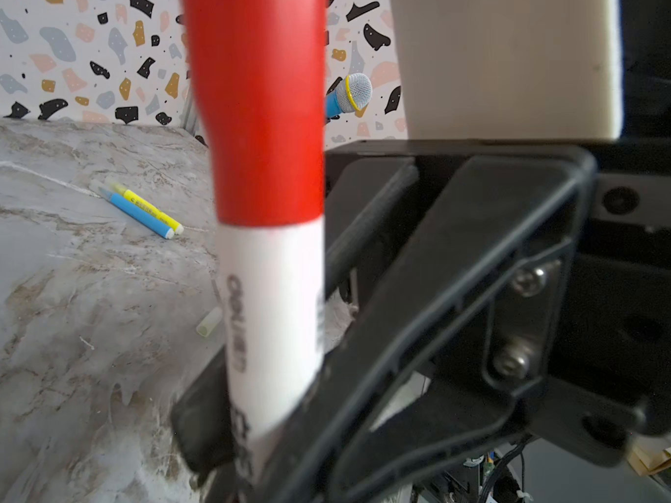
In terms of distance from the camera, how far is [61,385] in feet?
0.770

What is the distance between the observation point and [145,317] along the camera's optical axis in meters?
0.324

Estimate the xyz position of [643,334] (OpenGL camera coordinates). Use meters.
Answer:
(0.066, -0.017, -0.083)

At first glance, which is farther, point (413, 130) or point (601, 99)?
point (413, 130)

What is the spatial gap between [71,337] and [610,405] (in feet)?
1.157

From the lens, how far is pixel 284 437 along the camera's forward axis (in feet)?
0.163

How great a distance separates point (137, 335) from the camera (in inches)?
11.97

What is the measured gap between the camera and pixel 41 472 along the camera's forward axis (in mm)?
192

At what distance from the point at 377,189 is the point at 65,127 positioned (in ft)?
2.148

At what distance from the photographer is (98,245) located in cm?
35.7

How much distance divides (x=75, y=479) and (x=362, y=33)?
0.737 m

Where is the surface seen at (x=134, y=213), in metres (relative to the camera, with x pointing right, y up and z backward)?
(-0.279, 0.049, -0.423)

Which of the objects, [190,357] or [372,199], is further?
[190,357]

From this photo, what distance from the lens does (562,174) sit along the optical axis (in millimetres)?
70

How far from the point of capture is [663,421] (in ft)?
0.286

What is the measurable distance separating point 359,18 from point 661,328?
2.331 ft

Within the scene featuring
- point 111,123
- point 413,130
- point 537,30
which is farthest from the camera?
point 111,123
